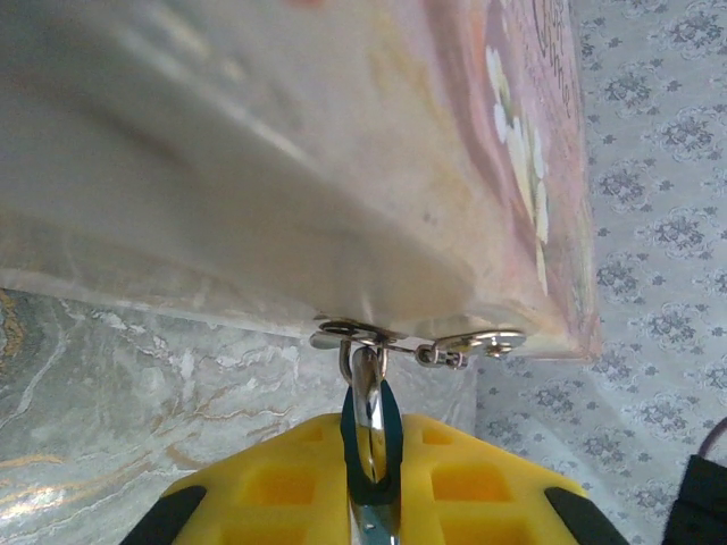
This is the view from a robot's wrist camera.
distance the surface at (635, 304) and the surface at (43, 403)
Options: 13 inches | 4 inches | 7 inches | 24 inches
24 inches
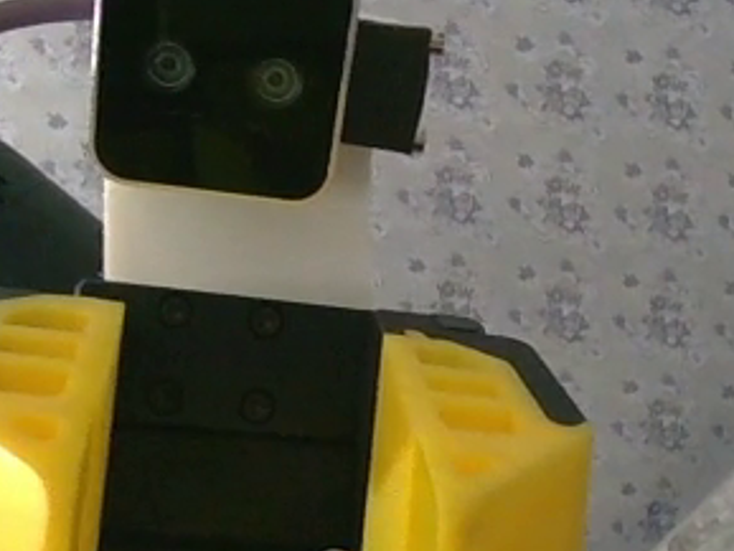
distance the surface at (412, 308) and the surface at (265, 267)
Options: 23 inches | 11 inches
23 inches
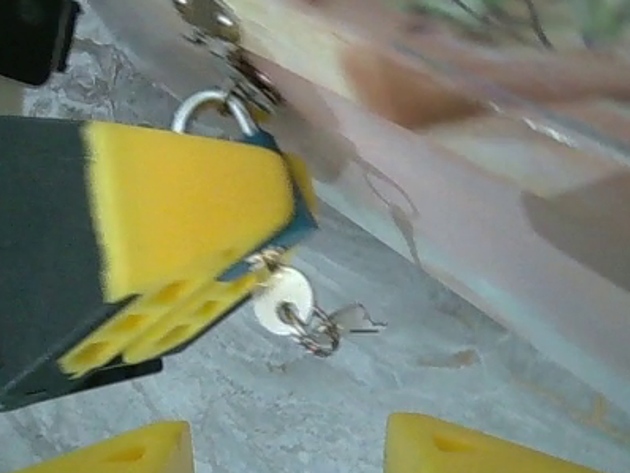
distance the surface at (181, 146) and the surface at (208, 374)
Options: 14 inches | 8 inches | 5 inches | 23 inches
8 inches
